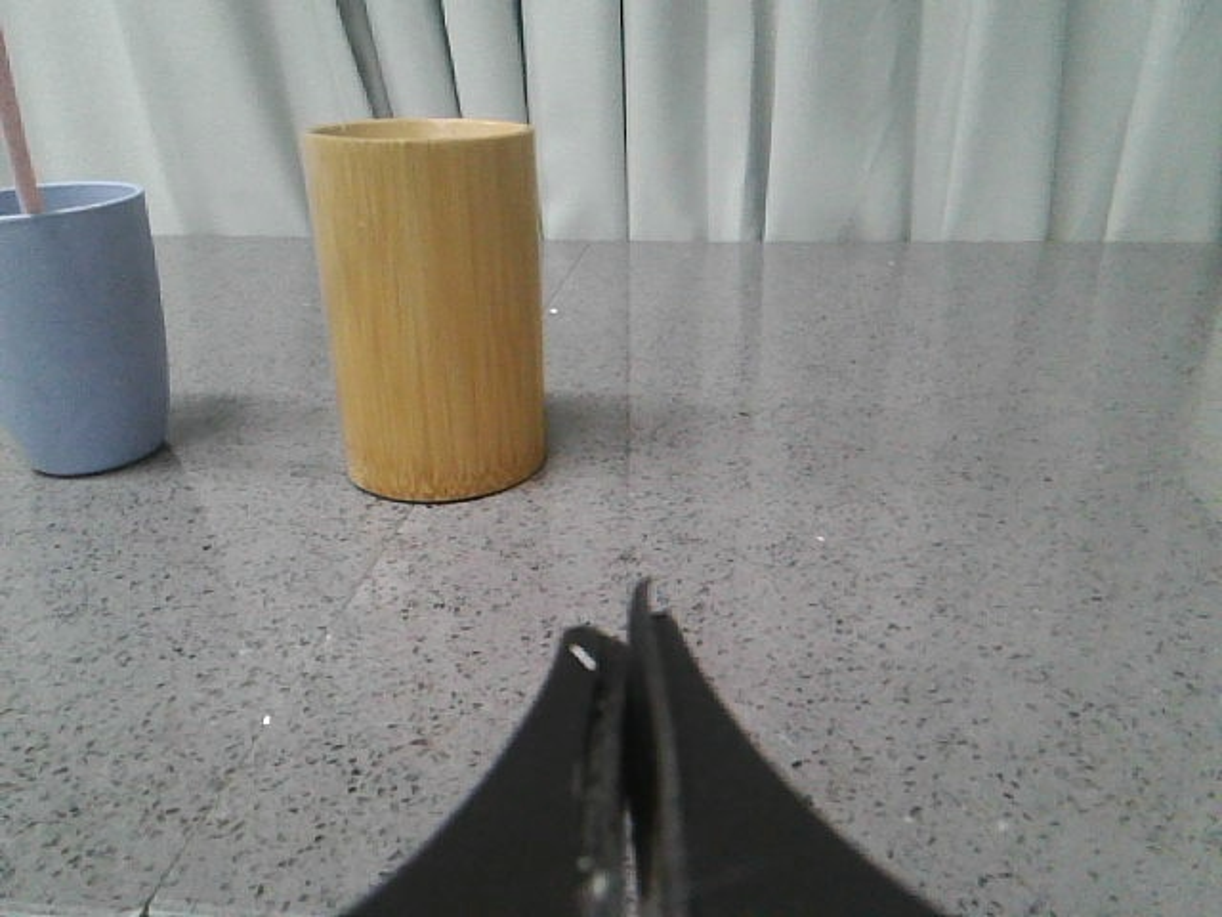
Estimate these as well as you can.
Question: When the bamboo cylinder at pixel (422, 205) is pulled away from the blue cup, which side of the bamboo cylinder at pixel (422, 205) goes first, right or left?
Answer: Right

Question: If you faced the camera, which of your ears, left or right, would be nearer to the bamboo cylinder at pixel (422, 205)?
Answer: Right

Question: Which side of the blue cup do I nudge, left or right, so it ends up farther from the middle of the image?
Answer: Right

